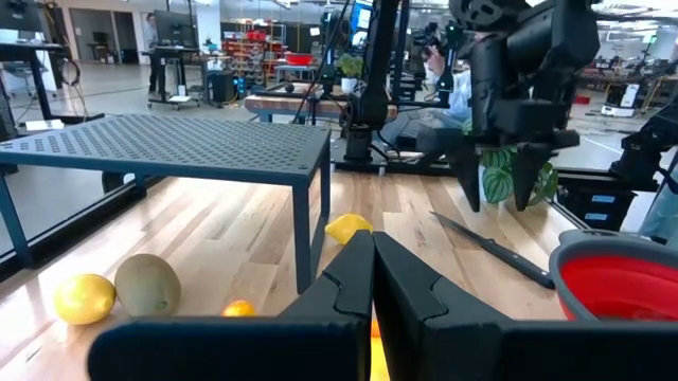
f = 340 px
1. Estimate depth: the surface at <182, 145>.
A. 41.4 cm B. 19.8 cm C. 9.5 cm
A. 41.4 cm
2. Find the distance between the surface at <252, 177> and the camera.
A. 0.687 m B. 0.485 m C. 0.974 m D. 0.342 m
D. 0.342 m
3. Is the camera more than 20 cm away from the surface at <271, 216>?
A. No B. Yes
B. Yes
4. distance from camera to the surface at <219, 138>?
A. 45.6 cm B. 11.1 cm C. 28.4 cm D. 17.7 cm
A. 45.6 cm
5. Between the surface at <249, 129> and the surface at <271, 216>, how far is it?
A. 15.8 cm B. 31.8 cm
A. 15.8 cm
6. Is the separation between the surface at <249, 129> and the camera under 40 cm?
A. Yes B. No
B. No
